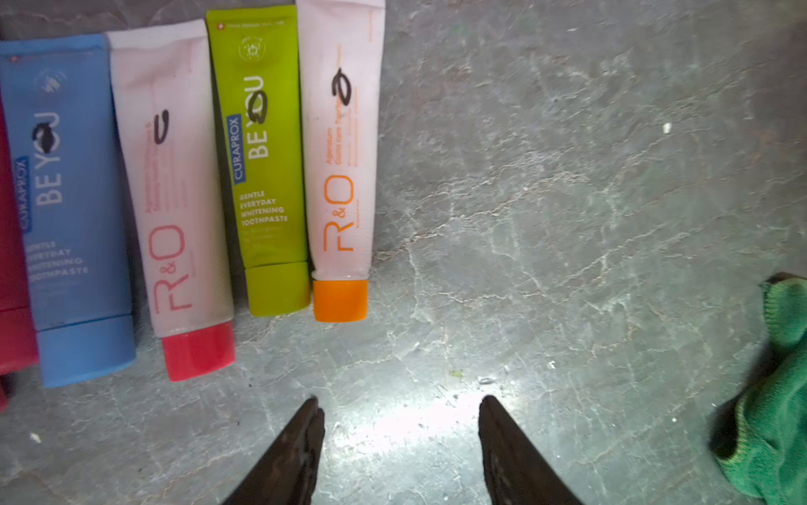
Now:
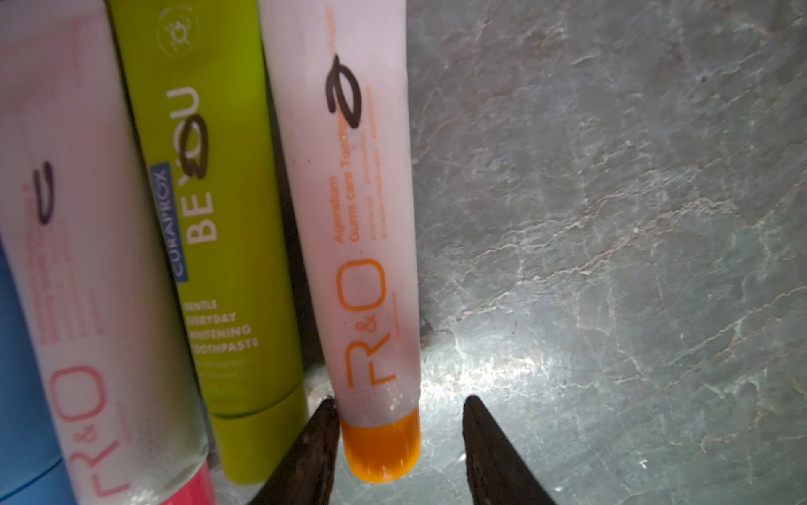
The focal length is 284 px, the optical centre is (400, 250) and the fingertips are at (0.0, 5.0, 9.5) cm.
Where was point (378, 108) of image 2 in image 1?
[360, 98]
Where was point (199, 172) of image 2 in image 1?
[260, 120]
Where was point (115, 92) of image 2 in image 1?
[207, 78]
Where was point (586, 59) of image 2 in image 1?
[484, 84]
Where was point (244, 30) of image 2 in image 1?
[291, 51]
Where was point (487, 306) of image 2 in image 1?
[431, 233]
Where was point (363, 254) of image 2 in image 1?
[342, 172]
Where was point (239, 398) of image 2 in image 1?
[272, 252]
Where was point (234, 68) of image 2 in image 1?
[284, 69]
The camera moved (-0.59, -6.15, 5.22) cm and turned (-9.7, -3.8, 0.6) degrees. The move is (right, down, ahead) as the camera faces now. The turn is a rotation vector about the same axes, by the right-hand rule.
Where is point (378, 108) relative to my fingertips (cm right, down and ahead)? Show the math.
Same point in image 1: (360, 98)
Lens distortion: small, but non-square pixels can throw off triangulation
Estimated depth: about 7.8 cm
Right of the camera: about -0.6 cm
Down from the camera: about -3.6 cm
Offset = (right, down, depth) - fingertips = (-0.6, -3.6, 7.8) - (0.0, 5.0, 9.5) = (-0.6, -8.6, -1.7) cm
Between the fingers? no
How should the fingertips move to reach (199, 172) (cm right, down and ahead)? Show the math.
Same point in image 1: (260, 120)
Lens distortion: small, but non-square pixels can throw off triangulation
Estimated depth: about 8.0 cm
Right of the camera = (x - centre x) * depth / focal length = (199 - 400) * 8.0 / 284 = -5.7 cm
Down from the camera = (y - centre y) * depth / focal length = (172 - 250) * 8.0 / 284 = -2.2 cm
Offset = (right, down, depth) - fingertips = (-5.7, -2.2, 8.0) - (0.0, 5.0, 9.5) = (-5.7, -7.2, -1.5) cm
Between the fingers? no
